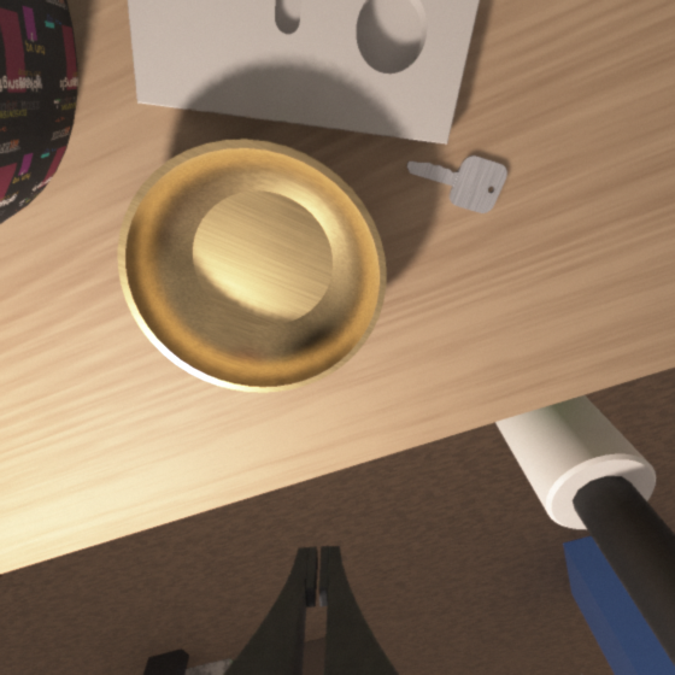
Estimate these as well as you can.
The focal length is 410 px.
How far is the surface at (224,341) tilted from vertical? 47°
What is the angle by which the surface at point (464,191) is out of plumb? 90°
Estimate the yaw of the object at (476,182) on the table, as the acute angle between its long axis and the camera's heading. 70°
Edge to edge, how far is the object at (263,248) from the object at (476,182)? 3.9 centimeters
